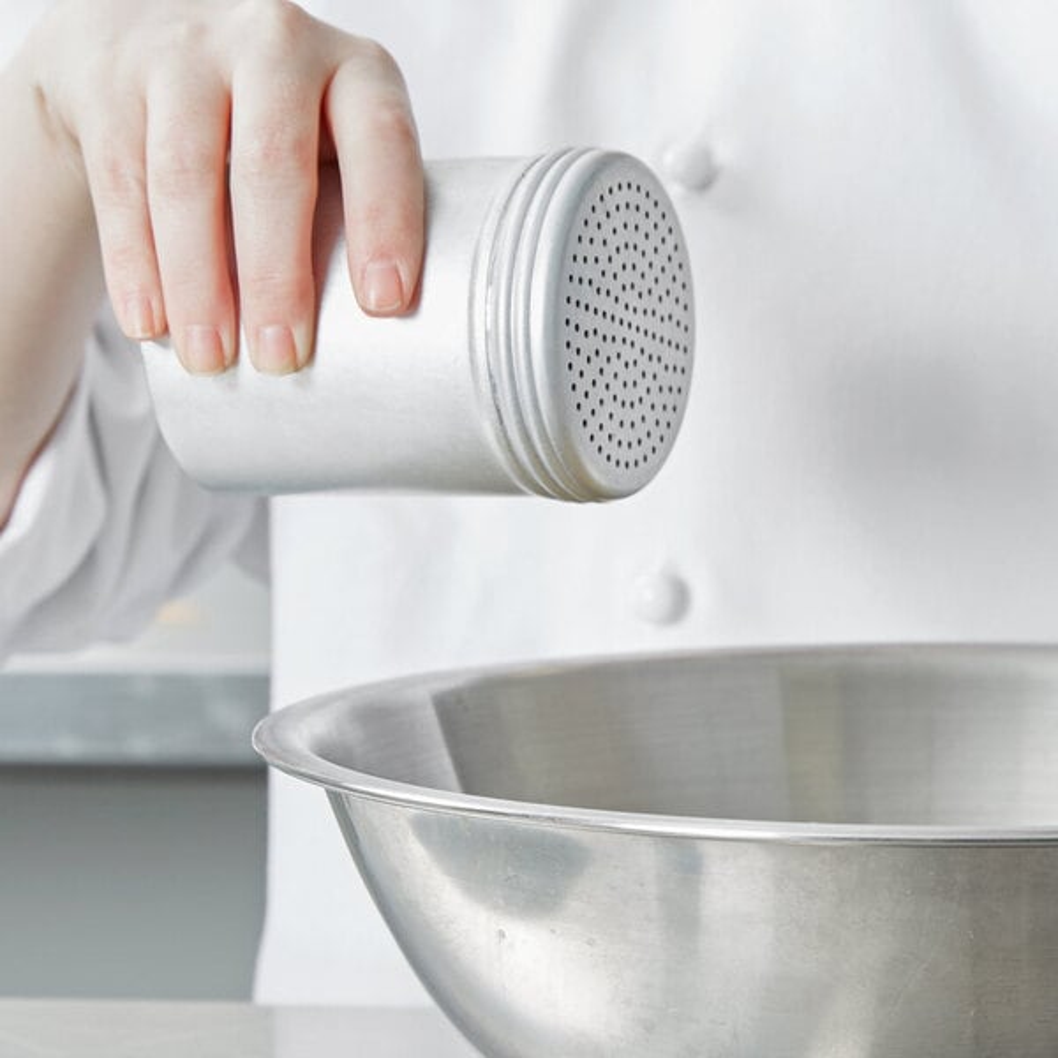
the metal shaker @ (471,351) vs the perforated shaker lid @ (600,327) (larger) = the metal shaker
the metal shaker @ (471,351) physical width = 7 cm
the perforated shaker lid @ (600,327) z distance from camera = 55 cm
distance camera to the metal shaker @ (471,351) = 53 cm
